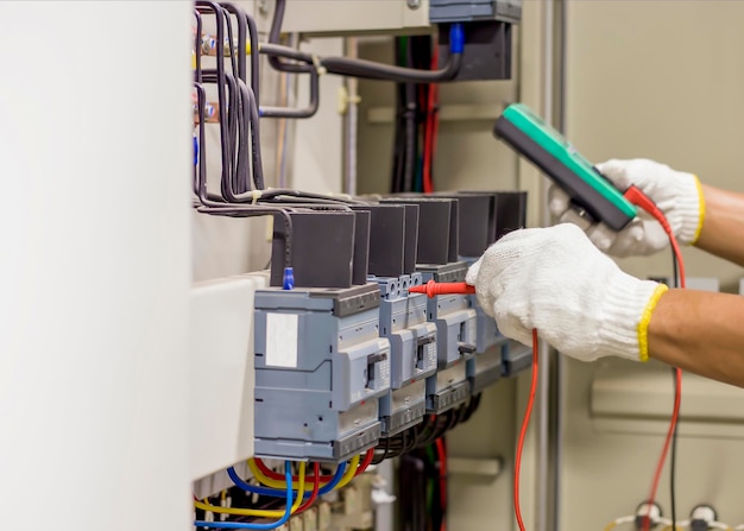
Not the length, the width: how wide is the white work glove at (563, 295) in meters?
0.10
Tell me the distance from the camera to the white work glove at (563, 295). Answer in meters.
1.57
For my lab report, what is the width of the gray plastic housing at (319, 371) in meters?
0.11
